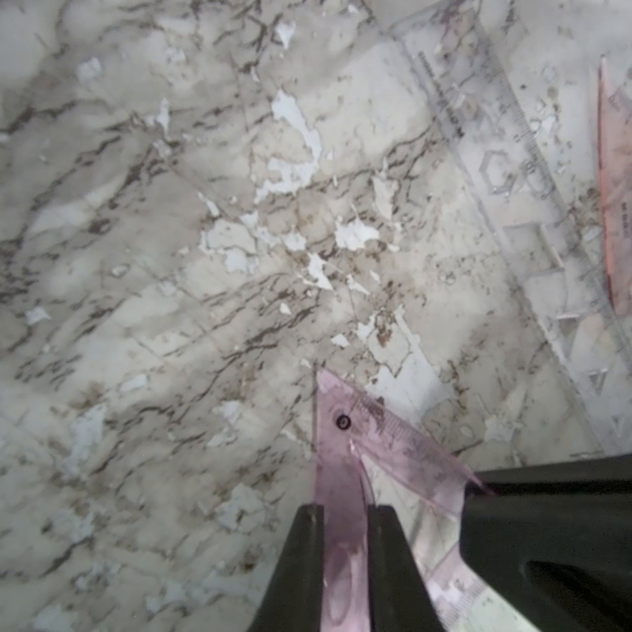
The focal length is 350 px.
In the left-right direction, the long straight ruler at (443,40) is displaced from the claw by 3.0cm to the right.
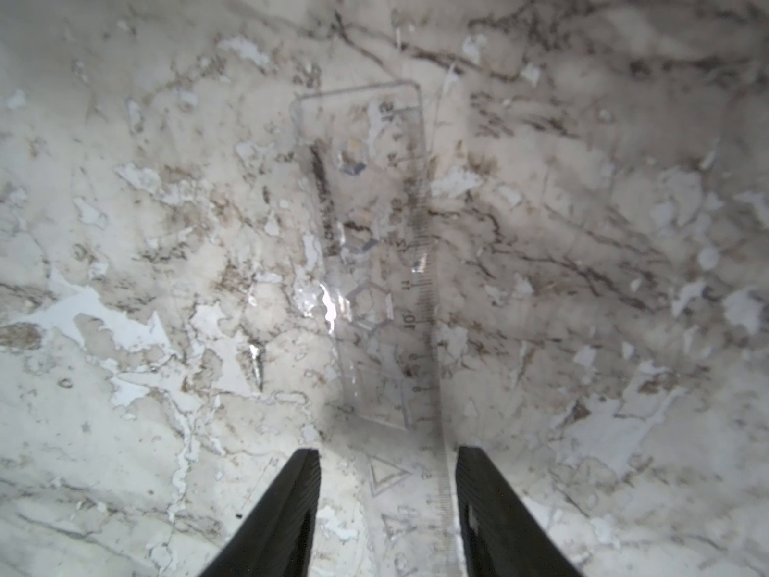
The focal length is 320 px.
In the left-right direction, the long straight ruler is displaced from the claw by 0.5cm to the left.
